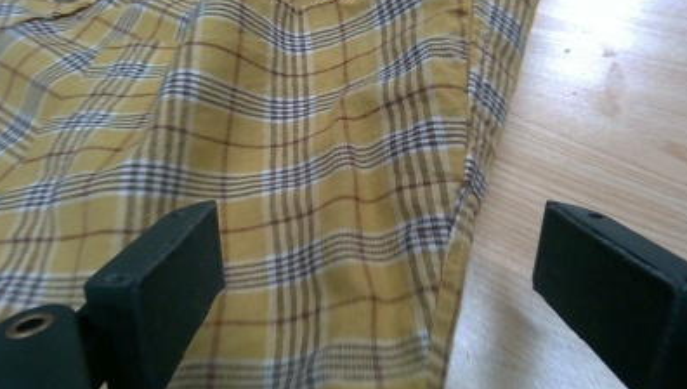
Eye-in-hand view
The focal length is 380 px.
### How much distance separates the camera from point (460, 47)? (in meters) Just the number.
0.122

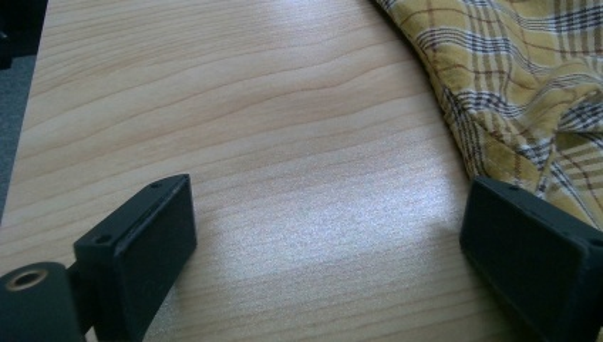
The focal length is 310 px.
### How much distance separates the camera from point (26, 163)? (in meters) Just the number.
0.112

